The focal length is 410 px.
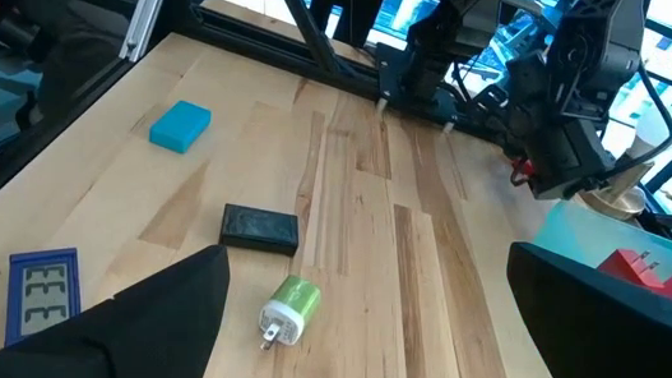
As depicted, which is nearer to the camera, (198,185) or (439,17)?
(198,185)

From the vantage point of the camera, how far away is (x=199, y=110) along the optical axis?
42.5 centimetres

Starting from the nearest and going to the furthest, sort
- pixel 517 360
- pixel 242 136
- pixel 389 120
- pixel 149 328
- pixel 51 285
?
pixel 149 328 < pixel 51 285 < pixel 517 360 < pixel 242 136 < pixel 389 120

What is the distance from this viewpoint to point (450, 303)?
0.365 m

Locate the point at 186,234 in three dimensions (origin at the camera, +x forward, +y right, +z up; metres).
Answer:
(0.325, -0.117, -0.036)

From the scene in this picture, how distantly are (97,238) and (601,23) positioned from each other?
45.7 cm

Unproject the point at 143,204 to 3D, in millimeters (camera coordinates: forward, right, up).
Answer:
(332, -155, -13)

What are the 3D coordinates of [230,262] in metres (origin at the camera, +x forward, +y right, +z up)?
(0.320, -0.082, -0.057)

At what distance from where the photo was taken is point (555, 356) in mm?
88

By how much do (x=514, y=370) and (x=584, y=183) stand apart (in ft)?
0.672

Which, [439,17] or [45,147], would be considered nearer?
[45,147]

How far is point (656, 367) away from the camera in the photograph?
0.210ft

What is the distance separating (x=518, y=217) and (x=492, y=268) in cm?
12.0

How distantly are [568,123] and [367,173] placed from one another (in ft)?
0.692

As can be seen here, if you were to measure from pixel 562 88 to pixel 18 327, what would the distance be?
0.463 meters

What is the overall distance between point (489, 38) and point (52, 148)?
1.674ft

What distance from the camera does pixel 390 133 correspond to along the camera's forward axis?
557 mm

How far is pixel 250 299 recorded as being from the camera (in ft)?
0.987

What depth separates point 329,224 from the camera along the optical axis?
1.276 feet

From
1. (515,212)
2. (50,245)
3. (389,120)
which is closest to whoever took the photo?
(50,245)

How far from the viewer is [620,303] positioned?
71 millimetres

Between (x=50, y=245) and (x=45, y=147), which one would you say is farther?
(x=45, y=147)

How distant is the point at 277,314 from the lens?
10.58 inches
